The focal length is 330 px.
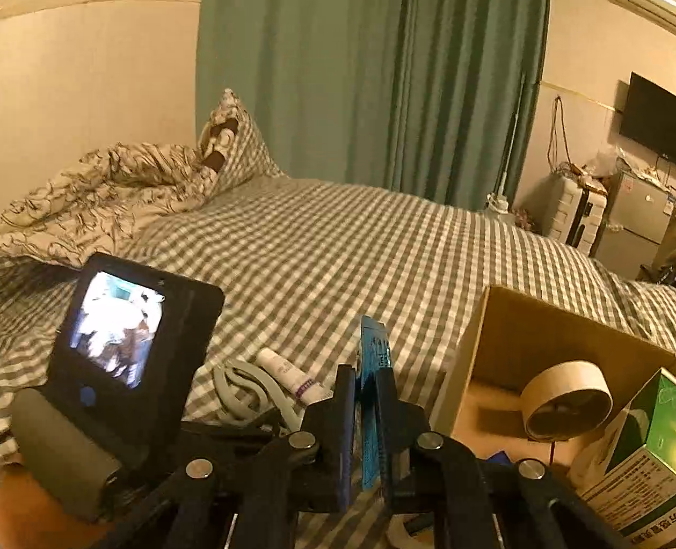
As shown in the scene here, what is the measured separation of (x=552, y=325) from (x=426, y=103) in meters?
2.123

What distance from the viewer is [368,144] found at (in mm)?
1891

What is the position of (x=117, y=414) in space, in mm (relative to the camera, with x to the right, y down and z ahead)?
(-97, 58, 111)

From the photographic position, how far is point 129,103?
1.818ft

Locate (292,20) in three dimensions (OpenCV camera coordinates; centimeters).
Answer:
(-18.8, -93.5, 94.9)

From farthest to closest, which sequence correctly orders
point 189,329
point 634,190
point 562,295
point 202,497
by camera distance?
point 634,190 > point 562,295 > point 189,329 > point 202,497

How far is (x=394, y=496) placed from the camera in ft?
0.197

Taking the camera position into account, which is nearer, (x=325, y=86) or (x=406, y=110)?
(x=325, y=86)

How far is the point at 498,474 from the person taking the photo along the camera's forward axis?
0.198 feet

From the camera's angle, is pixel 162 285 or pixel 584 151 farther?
pixel 584 151

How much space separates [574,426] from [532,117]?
206.2 centimetres

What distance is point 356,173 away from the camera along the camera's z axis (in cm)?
184.6

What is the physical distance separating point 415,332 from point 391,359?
0.157 ft

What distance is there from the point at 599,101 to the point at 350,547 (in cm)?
231.6

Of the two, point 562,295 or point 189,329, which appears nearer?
point 189,329

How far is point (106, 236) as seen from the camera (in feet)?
1.473

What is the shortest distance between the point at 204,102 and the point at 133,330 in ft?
2.858

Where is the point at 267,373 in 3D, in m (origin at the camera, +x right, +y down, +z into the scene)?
(-0.070, 0.097, 0.312)

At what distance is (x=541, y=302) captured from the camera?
222 millimetres

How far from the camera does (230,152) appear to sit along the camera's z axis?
1.962 ft

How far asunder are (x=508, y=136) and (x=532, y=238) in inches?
67.58

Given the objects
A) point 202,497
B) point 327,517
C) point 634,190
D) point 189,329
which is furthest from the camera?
point 634,190

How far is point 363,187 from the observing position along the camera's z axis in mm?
727
